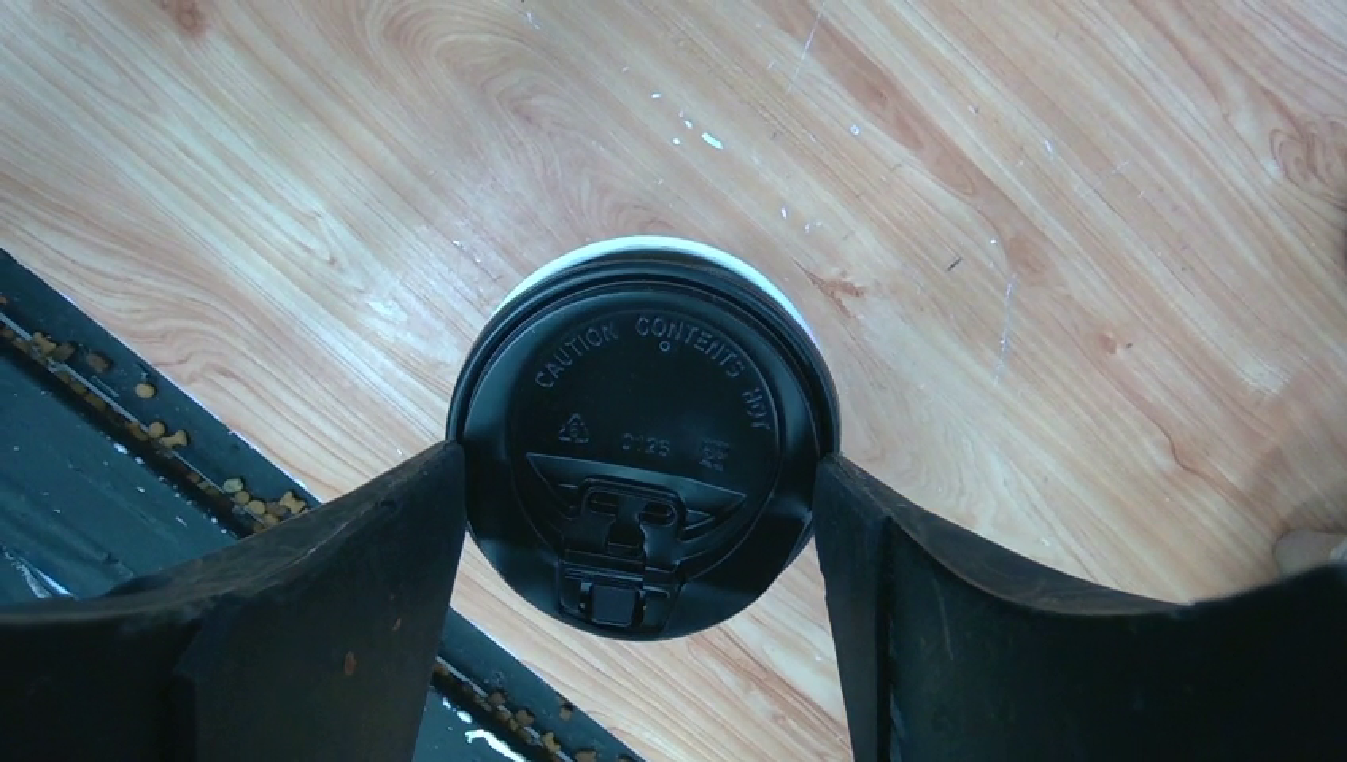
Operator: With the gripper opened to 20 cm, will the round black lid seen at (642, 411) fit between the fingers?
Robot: yes
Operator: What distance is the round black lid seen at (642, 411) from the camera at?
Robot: 0.146 m
